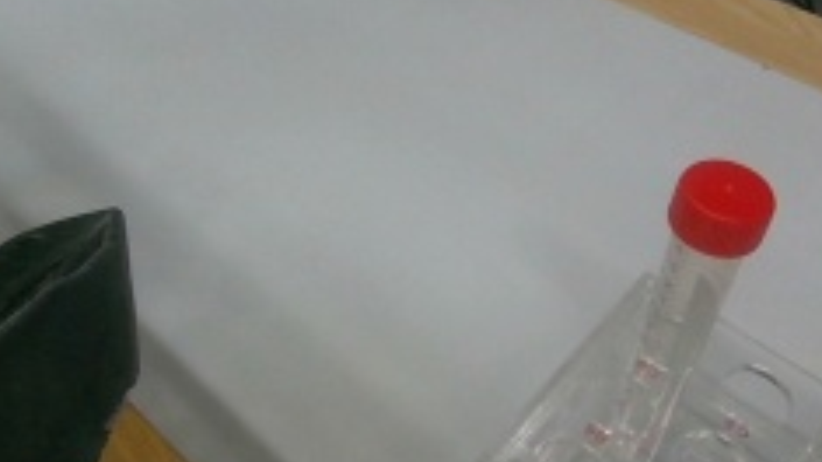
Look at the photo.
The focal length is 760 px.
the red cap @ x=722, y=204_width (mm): 20
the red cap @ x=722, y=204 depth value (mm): 161
